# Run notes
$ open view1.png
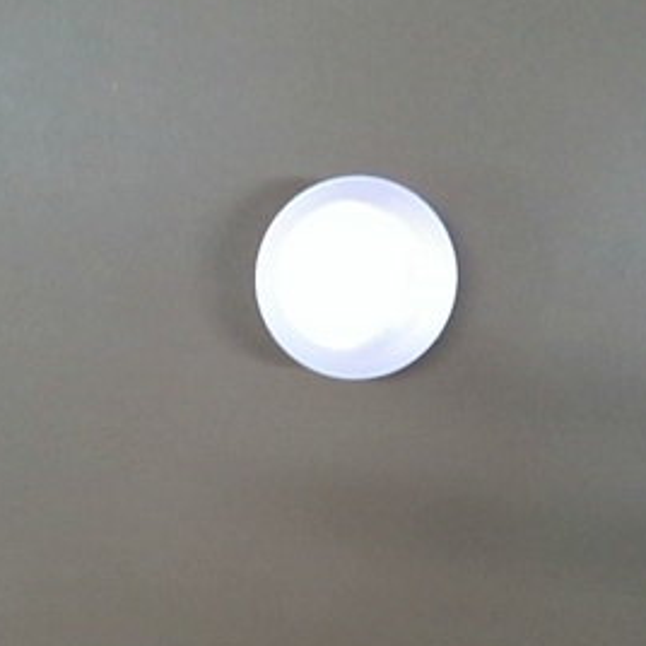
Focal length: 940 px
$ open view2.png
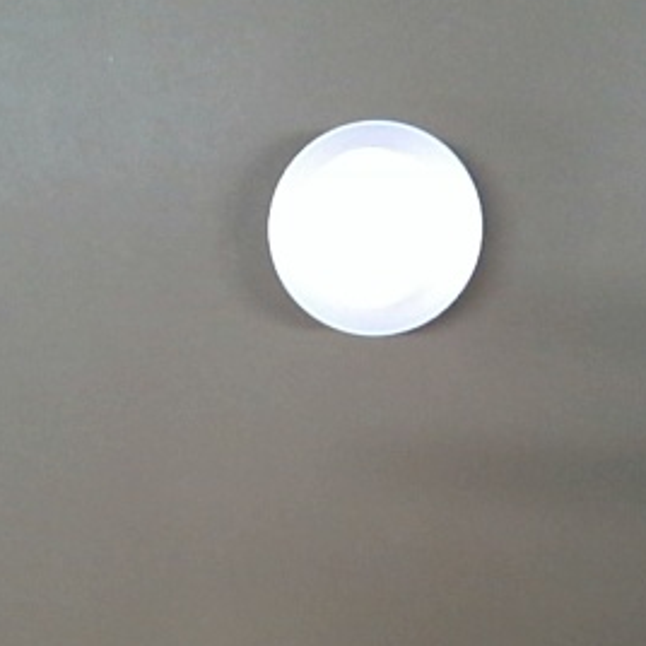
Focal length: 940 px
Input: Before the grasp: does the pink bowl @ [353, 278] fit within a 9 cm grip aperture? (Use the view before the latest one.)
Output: nope
